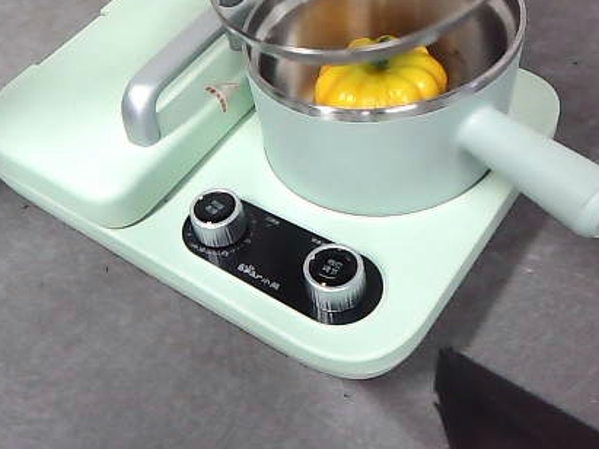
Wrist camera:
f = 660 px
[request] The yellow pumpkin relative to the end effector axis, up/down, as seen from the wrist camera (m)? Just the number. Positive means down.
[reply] -0.006
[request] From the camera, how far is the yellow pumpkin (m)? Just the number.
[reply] 0.393
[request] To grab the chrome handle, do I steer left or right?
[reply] left
